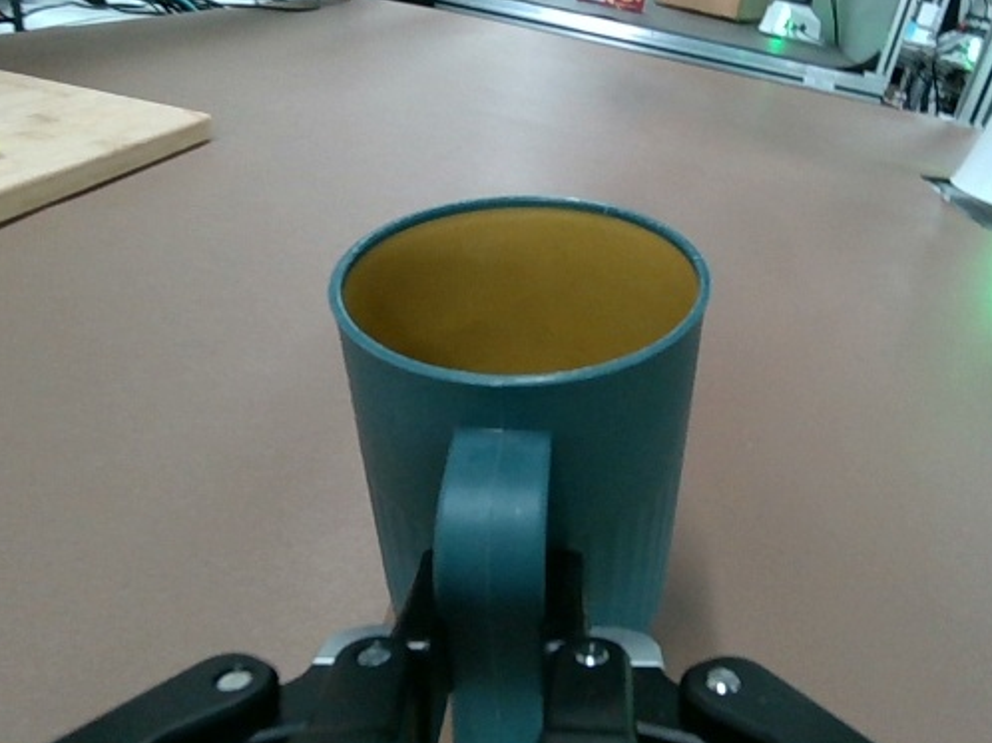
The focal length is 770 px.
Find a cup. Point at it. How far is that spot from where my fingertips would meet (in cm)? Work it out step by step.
Where the fingertips would meet: pixel (499, 595), depth ≈ 16.4 cm
Cup: pixel (522, 333), depth ≈ 19.9 cm
Ahead = object depth - fingertip depth = 19.9 - 16.4 = 3.5 cm
Right of the fingertips ≈ 0.4 cm
Down from the fingertips ≈ -5.4 cm
Straight-line distance = √(ahead² + right² + down²) = √(3.5² + 0.4² + (-5.4)²) = 6.4 cm
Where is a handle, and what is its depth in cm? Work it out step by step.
Position in the image: (491, 512)
Opposite edges: (437, 598), (545, 601)
Size in pixels = √((545 - 437)² + (601 - 598)²) = 108 px
Actual size ≈ 1.7 cm
Distance from the camera = focal length · actual size / size in pixels = 770 · 1.7 / 108 = 12.1 cm
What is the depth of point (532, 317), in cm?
19.7
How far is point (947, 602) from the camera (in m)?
0.249
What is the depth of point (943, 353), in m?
0.431
